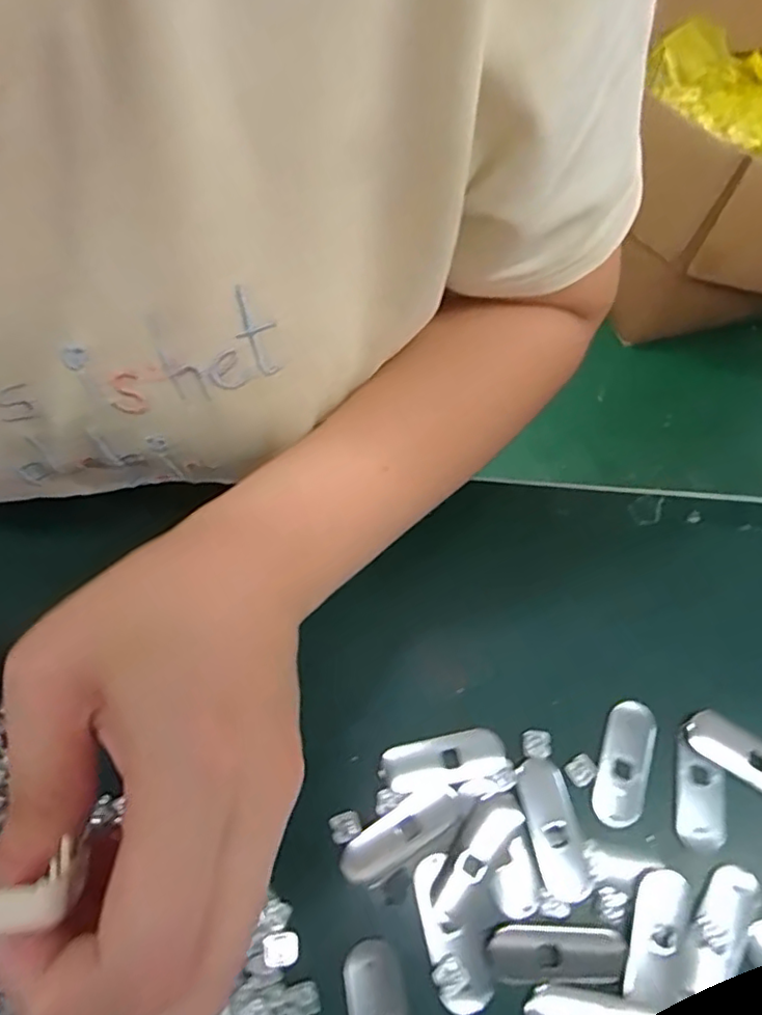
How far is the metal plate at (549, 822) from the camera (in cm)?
24.7
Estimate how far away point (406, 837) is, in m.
0.242
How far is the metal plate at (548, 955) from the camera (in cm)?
22.9
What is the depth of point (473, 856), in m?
0.238
